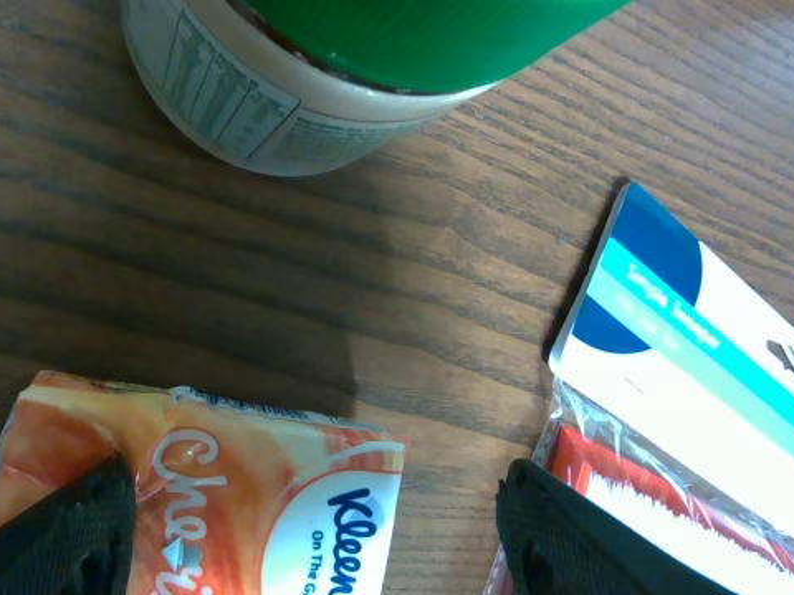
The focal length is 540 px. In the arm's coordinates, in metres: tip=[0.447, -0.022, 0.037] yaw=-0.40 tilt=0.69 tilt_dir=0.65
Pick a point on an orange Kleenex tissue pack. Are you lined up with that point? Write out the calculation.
Orange Kleenex tissue pack: at (212, 495)
Going straight down, the gripper lands at: (301, 482)
Offset right in the image ≈ -0.016 m
Offset up in the image ≈ -0.001 m
Image right, in the arm's axes = (cos(yaw), sin(yaw)) = (cos(-0.40), sin(-0.40)) = (0.921, -0.389)
Image up, in the arm's axes = (-sin(yaw), cos(yaw)) = (0.389, 0.921)
Move = offset right × image right + offset up × image up = -0.016 × (0.921, -0.389) + (-0.001) × (0.389, 0.921) = (-0.015, 0.005) m
Goal = tip + move = (0.447, -0.022) + (-0.015, 0.005) = (0.432, -0.017) m
Distance to move = √((-0.015)² + 0.005²) = 0.016 m
Lined up (within 0.02 m)? 0.016 < 0.02, so yes
